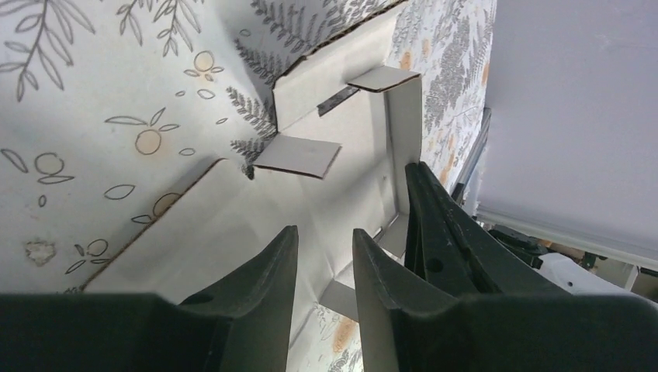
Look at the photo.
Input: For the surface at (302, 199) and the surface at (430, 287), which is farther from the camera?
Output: The surface at (302, 199)
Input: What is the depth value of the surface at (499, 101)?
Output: 65.2cm
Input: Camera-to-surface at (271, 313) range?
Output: 7.6cm
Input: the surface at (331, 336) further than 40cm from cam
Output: No
